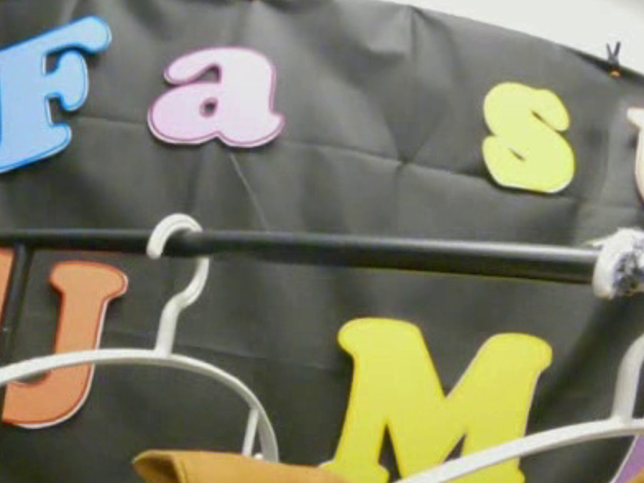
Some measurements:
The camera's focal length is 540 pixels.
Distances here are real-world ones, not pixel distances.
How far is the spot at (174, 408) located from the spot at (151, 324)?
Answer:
13.3 cm
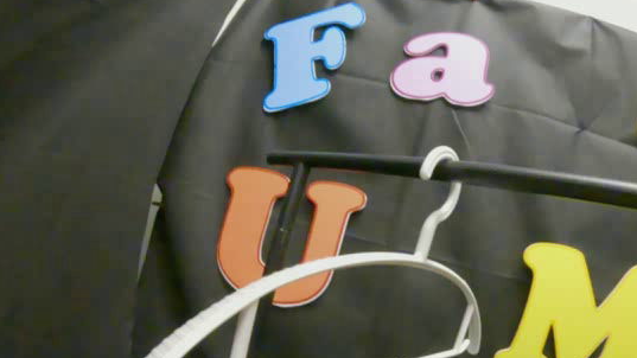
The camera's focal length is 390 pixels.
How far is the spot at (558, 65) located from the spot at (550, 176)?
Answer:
69.4 cm
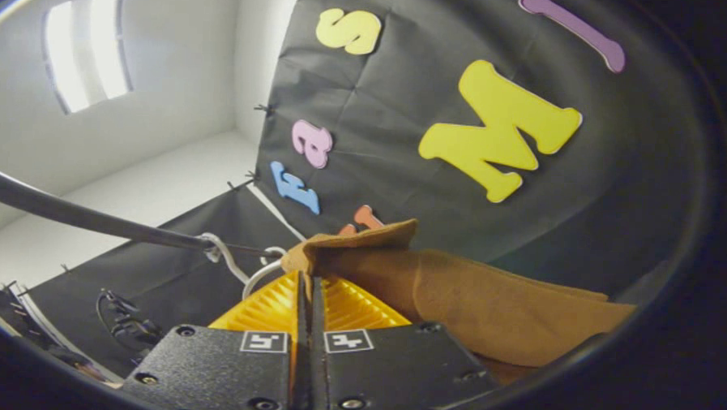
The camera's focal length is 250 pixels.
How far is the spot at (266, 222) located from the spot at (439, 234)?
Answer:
81.7 cm
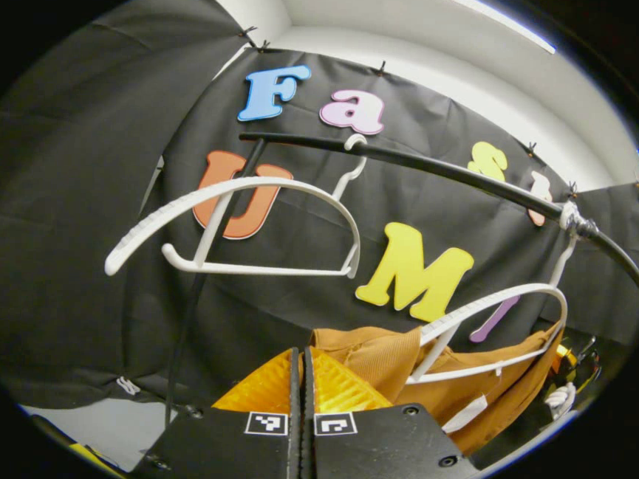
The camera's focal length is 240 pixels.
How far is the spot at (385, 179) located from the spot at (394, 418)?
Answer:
69.5 cm
